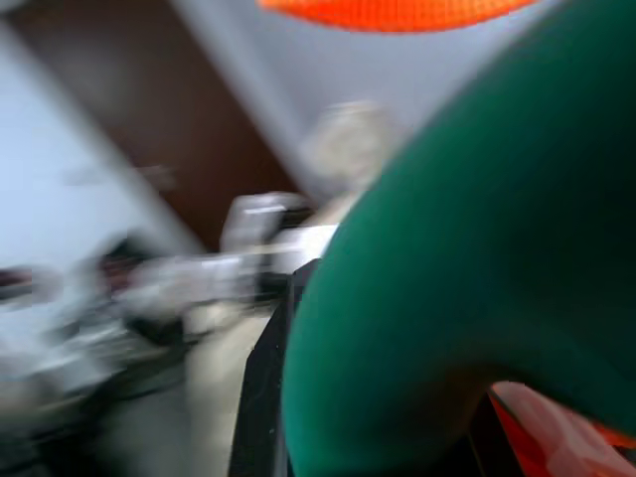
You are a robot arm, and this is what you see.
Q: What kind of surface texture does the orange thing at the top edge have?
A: It has a fine ribbed texture of closely spaced lines.
Q: From where this photo was taken, how far away is the spot at x=467, y=297?
A: 50 mm.
Q: Let me check the distance from the spot at x=426, y=311 to the spot at x=476, y=394.
A: 23 mm.
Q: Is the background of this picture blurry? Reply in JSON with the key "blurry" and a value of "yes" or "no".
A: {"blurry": "yes"}
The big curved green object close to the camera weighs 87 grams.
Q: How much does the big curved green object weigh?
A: It weighs 87 grams.
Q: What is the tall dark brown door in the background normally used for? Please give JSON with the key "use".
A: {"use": "closing off or entering a room"}
